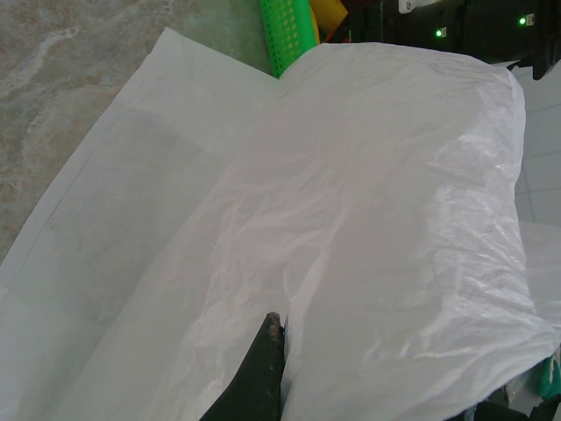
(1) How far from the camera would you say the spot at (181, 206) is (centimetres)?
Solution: Approximately 29.5 centimeters.
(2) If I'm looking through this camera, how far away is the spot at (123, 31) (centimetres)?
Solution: Approximately 28.3 centimeters.
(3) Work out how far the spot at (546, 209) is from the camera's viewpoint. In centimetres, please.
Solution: Approximately 62.5 centimeters.
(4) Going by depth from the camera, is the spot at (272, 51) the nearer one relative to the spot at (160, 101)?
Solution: Nope.
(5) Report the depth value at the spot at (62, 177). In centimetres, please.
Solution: Approximately 24.8 centimeters.
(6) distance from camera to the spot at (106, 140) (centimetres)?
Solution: Approximately 26.7 centimeters.
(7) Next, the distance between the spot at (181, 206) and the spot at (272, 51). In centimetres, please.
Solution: Approximately 18.6 centimeters.
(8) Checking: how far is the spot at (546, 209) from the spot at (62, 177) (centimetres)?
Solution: Approximately 75.1 centimeters.
